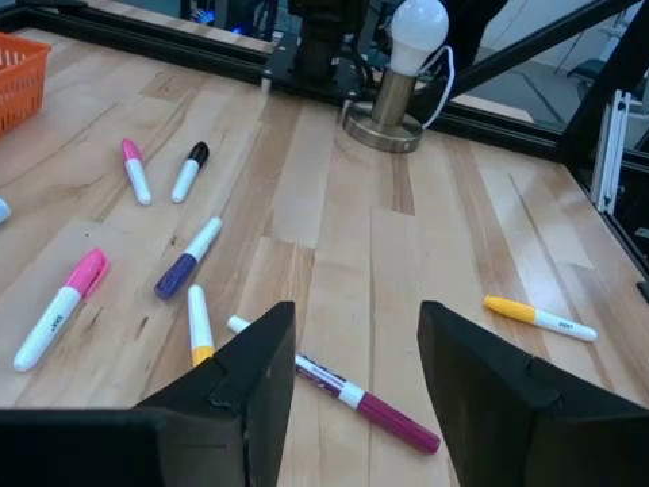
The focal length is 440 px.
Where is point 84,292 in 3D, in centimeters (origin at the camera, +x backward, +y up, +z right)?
(-25.4, -2.9, -14.1)

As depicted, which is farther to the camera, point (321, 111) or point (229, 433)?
point (321, 111)

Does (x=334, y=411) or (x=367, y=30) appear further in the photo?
(x=367, y=30)

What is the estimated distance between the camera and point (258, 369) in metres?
0.070

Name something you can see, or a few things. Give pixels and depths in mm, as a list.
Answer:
- magenta marker [367, 403]: 237 mm

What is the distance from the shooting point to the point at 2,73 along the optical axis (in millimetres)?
324

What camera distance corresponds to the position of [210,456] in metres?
0.046

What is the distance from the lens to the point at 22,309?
0.797 ft

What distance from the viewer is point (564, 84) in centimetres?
364.5

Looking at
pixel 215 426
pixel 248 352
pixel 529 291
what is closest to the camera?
pixel 215 426

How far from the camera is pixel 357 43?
52.6 centimetres

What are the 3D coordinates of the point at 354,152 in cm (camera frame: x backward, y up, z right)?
(-48.2, 10.0, 3.3)

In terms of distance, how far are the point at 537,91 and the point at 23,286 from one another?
3919 millimetres

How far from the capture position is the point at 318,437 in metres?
0.226

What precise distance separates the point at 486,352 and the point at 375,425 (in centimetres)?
18.0

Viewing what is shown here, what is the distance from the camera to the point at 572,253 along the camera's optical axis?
42.6 cm

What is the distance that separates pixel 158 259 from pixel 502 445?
0.879ft

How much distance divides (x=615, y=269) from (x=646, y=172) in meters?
0.262
